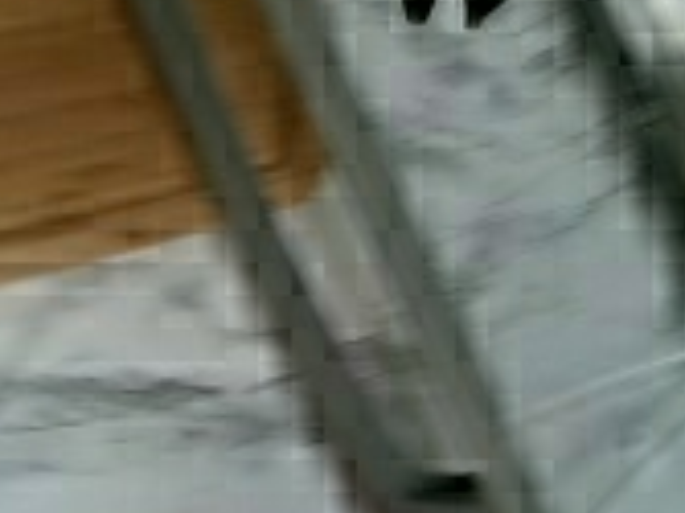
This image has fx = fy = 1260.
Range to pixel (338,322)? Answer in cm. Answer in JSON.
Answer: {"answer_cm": 48}
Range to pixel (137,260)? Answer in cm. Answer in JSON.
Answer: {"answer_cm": 45}
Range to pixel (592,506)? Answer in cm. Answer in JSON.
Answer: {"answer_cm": 52}
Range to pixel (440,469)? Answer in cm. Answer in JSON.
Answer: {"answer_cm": 47}
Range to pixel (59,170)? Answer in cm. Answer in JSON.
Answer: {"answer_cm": 42}
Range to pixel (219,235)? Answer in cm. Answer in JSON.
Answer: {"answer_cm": 46}
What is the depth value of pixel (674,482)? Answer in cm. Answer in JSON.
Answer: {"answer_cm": 54}
